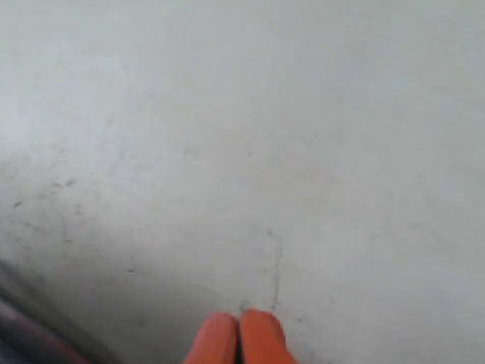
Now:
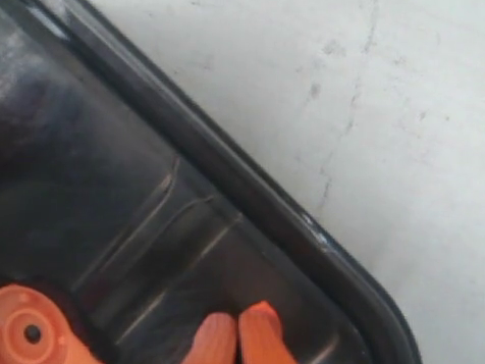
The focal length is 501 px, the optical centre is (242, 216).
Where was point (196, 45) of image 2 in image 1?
[133, 306]
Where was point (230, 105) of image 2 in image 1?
[164, 357]
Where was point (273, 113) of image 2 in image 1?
hidden
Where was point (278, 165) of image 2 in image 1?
out of view
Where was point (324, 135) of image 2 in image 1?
out of view
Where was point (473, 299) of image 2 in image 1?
out of view
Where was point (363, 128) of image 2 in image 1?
out of view
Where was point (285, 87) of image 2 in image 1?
hidden
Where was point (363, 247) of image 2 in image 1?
out of view
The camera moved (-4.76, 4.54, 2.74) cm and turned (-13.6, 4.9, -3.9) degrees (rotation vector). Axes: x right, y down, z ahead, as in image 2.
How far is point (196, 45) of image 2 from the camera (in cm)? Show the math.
In image 1: (133, 306)
Lens distortion: small
Corrected for the turn = (133, 306) rotated by (13.6, -4.9, 3.9) degrees = (87, 178)
Shift in y = 178 - 45 = 133 px
Pixels from centre = 178 - 216 = -38 px
Depth = (focal length * move down - pixels from centre * move ahead) / shift = (501 * 4.54 - (-38) * 2.74) / 133 = (2274.54 - (-104.12)) / 133 = 2378.66 / 133 = 17.9 cm
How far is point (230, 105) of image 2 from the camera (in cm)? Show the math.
In image 1: (164, 357)
Lens distortion: small
Corrected for the turn = (164, 357) rotated by (13.6, -4.9, 3.9) degrees = (118, 229)
Shift in y = 229 - 105 = 124 px
Pixels from centre = 229 - 216 = 13 px
Depth = (focal length * move down - pixels from centre * move ahead) / shift = (501 * 4.54 - 13 * 2.74) / 124 = (2274.54 - 35.62) / 124 = 2238.92 / 124 = 18.1 cm
